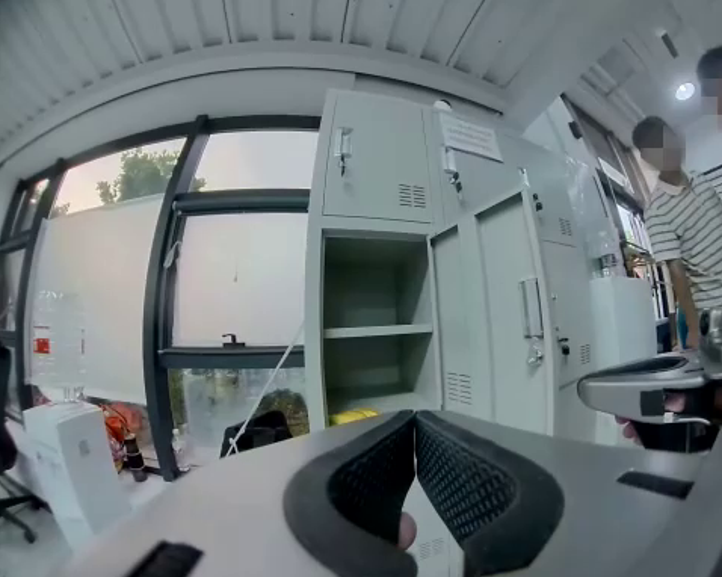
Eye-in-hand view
estimated 3D distance, the point at x=307, y=159 to the point at x=319, y=399 = 141.4 centimetres.
the point at x=271, y=253 camera distance = 119.3 centimetres.
depth to the point at x=476, y=121 = 62.3 centimetres.
the point at x=319, y=399 behind the point at x=538, y=331 (depth) = 16.0 centimetres.
depth to the point at x=305, y=323 = 44.3 centimetres.
which nearer the point at x=384, y=163 or the point at x=307, y=159 = The point at x=384, y=163.
3D dist the point at x=384, y=163 to the point at x=271, y=253 = 84.9 centimetres.
